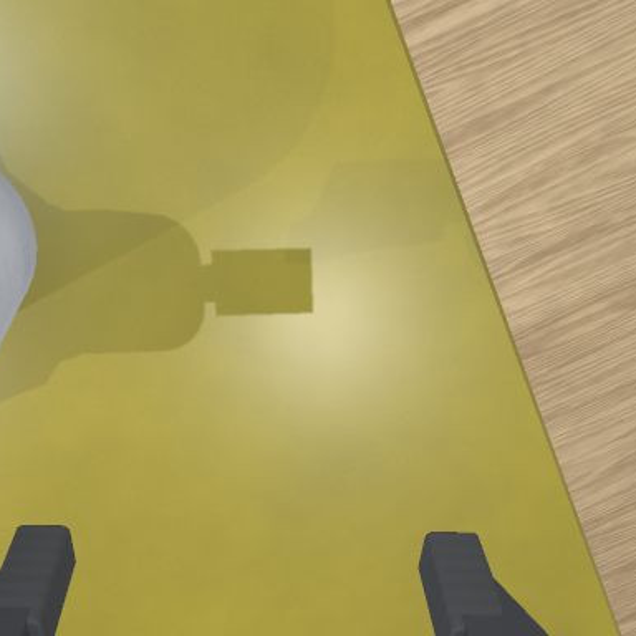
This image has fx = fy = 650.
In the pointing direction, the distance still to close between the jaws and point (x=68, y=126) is 10.9 centimetres.
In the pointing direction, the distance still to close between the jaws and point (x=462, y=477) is 8.8 centimetres.
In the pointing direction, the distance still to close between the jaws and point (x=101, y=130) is 11.0 centimetres.
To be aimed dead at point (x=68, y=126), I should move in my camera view up.
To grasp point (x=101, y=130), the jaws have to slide left.
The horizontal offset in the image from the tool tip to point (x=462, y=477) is 7.7 centimetres to the right.
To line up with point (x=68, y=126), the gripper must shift left.
